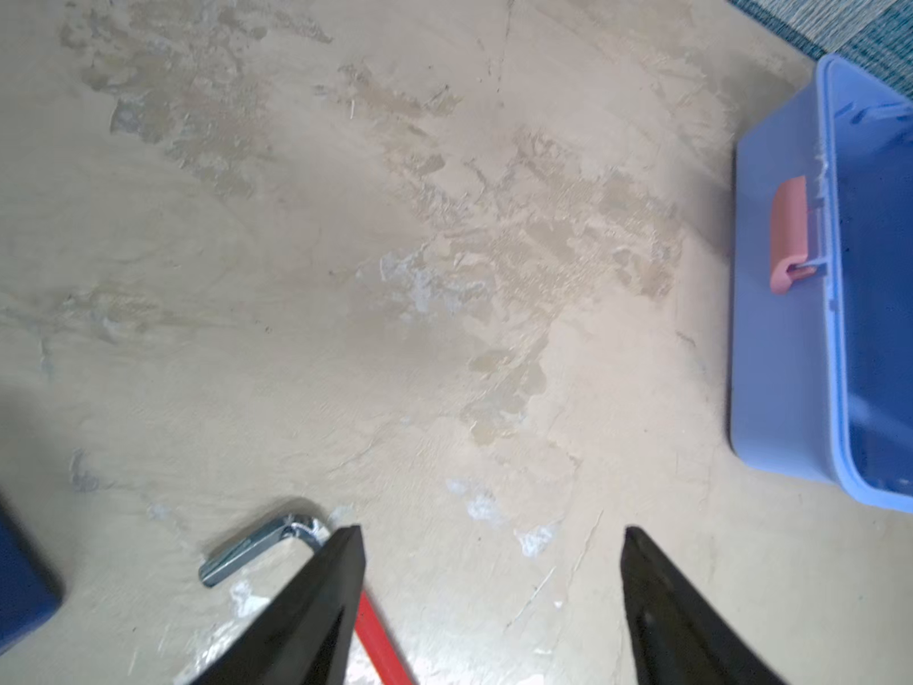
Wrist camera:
Q: How far is the red-handled hex key at (381, 647) beyond where the jaws currently end, along the gripper axis?
A. 79 mm
B. 36 mm
A: B
Q: With respect to the gripper, is the red-handled hex key at (381, 647) located on the left or on the right?
A. left
B. right
A: A
